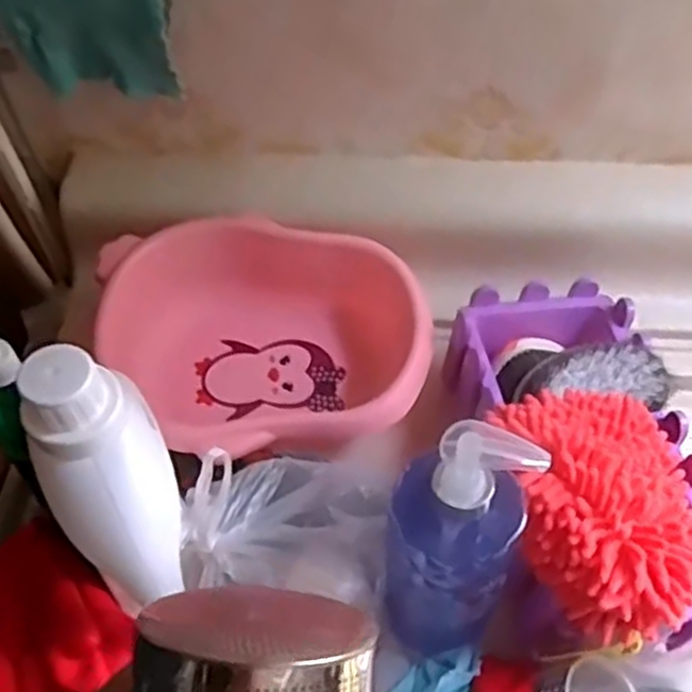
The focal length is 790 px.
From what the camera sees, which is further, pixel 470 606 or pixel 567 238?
pixel 567 238

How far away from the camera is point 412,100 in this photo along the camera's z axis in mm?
805

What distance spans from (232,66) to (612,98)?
350mm

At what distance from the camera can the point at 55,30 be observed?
68.6 centimetres

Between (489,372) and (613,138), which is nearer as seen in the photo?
(489,372)

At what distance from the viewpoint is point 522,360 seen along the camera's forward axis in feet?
2.24

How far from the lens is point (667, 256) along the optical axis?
31.85 inches

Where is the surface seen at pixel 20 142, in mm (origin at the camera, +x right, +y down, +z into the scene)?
(-316, -188, 819)

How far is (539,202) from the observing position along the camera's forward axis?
837mm

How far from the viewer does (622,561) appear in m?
0.49

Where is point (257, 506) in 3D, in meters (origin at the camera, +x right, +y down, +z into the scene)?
(-0.066, 0.125, 0.581)

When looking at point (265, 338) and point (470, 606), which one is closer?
point (470, 606)

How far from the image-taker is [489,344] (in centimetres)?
73.1

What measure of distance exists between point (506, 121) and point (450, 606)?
0.48 metres

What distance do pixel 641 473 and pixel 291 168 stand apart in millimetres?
501

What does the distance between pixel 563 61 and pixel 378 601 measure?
0.50m

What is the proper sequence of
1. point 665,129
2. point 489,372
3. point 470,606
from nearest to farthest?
point 470,606 < point 489,372 < point 665,129

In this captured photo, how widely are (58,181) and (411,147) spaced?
364mm

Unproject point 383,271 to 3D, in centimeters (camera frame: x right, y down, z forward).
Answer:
(3.7, -6.3, 77.7)

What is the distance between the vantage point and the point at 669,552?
1.625 ft

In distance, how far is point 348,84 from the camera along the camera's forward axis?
803 mm

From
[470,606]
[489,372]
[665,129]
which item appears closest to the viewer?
[470,606]

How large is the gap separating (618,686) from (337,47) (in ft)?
1.98
